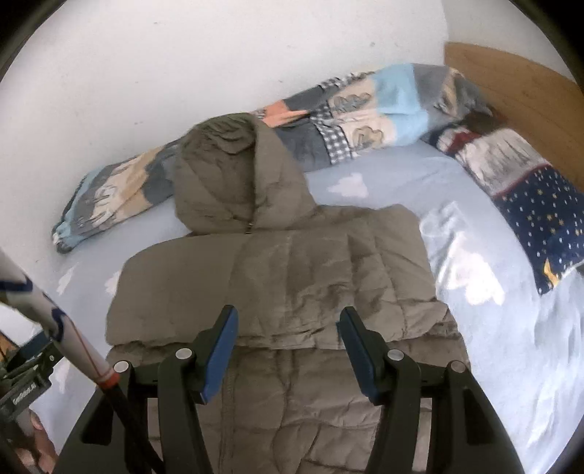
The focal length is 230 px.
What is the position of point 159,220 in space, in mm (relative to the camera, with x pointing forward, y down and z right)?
(560, -90, -365)

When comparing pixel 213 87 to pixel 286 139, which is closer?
pixel 286 139

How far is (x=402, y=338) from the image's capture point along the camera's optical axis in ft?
0.687

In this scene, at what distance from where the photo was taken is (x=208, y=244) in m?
0.320

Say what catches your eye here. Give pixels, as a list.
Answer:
- dark starred pillow [540, 219]
- wooden headboard [511, 88]

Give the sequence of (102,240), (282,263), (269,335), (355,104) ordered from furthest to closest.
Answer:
(102,240) > (355,104) > (282,263) > (269,335)

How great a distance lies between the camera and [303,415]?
0.596ft

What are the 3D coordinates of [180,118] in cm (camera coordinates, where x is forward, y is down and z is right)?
(82.8, -62.6, -50.5)

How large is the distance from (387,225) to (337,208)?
4.72 inches

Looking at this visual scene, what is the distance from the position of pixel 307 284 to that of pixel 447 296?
20.2 cm

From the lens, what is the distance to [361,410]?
0.564ft

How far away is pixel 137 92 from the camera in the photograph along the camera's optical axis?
0.679 metres

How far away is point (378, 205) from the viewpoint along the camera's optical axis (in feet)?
1.372

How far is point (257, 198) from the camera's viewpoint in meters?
0.387

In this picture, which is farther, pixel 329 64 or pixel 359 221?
pixel 329 64

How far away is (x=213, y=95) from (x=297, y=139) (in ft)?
1.977

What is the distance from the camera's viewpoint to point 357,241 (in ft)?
0.916

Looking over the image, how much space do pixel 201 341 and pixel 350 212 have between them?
33.2cm
